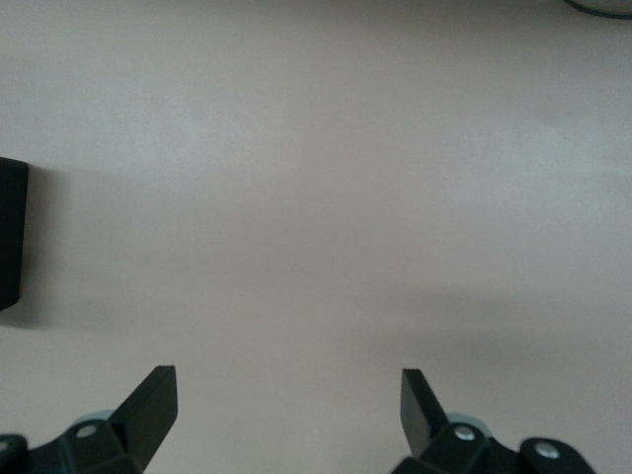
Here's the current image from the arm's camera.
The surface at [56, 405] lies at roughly 0.612 m from the camera.
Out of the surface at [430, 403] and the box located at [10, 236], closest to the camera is the surface at [430, 403].
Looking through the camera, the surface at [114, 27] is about 0.554 m away.
